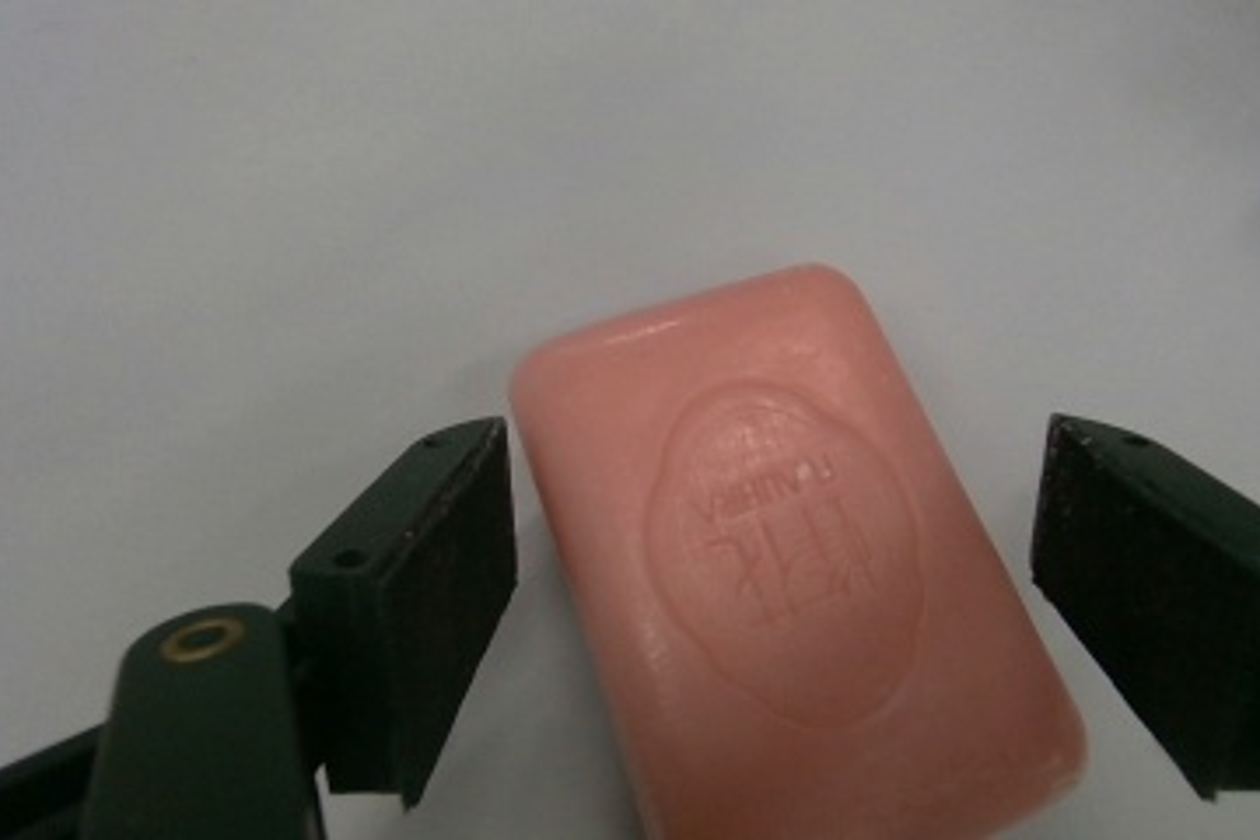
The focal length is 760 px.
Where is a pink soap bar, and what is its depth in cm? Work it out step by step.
Location: (838, 698)
Edge pixels: (590, 643), (974, 522)
Span in pixels = √((974 - 590)² + (643 - 522)²) = 403 px
Real span ≈ 5.0 cm
Depth = focal length · real span / span in pixels = 760 · 5.0 / 403 = 9.4 cm
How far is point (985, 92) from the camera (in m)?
0.16
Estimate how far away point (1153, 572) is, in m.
0.08
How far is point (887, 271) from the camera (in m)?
0.14
